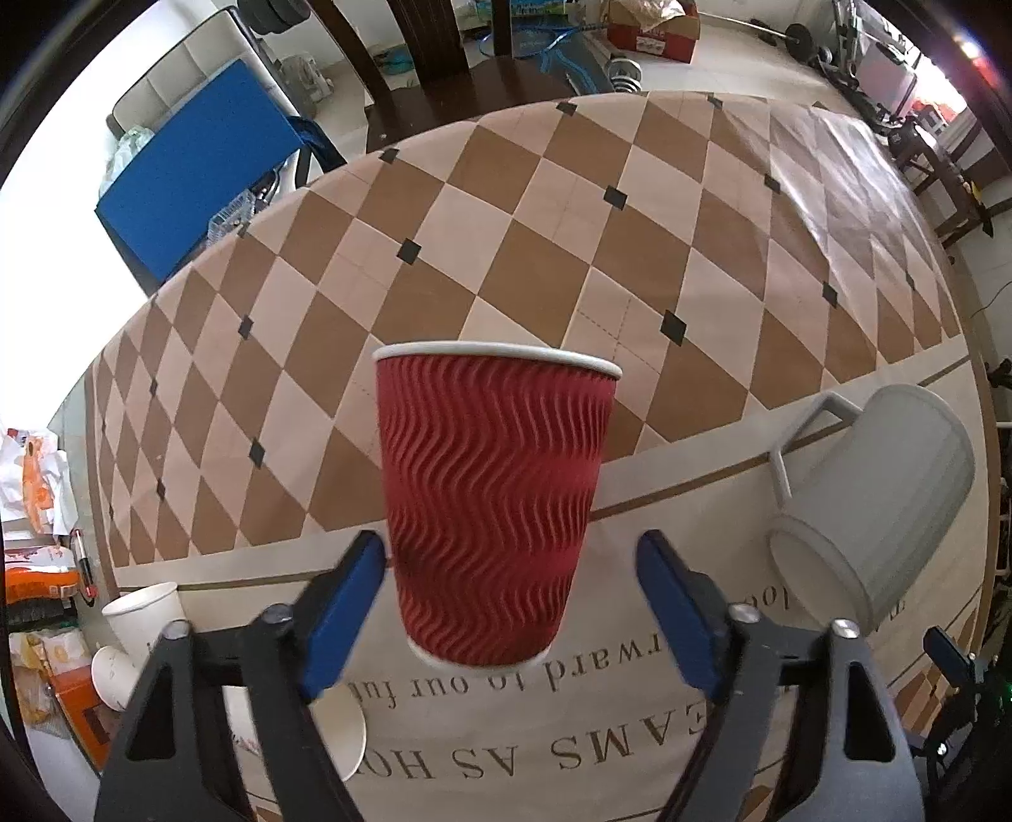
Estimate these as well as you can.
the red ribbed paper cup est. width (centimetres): 6.4
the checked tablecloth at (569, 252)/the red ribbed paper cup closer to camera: red ribbed paper cup
